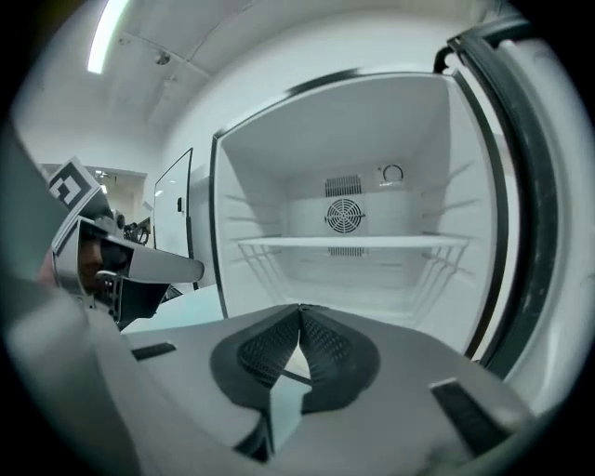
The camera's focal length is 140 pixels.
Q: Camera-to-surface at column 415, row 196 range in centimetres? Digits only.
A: 25
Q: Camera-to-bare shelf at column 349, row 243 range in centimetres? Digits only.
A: 18
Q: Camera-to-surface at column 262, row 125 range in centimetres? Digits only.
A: 18
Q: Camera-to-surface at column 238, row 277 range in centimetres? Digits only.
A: 26
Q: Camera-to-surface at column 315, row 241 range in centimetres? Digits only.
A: 21
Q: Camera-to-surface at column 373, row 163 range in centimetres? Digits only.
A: 28
